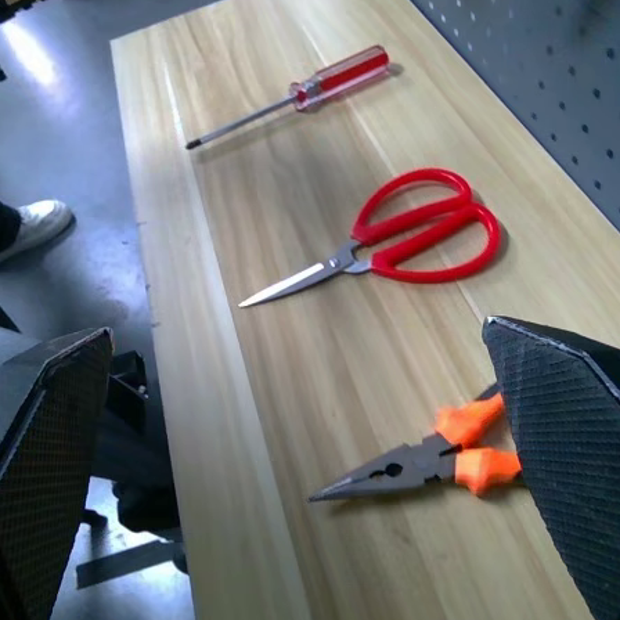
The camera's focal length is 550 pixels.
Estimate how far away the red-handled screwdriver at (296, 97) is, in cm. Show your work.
Physical size ≈ 18.3 cm
Edge pixels: (186, 149), (387, 56)
Size in the image = √((387 - 186)² + (149 - 56)²) = 221 px
Distance from the camera = focal length · physical size / size in the image = 550 · 18.3 / 221 = 45.5 cm
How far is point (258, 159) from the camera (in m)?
0.434
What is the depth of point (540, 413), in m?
0.084
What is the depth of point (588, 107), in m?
0.314
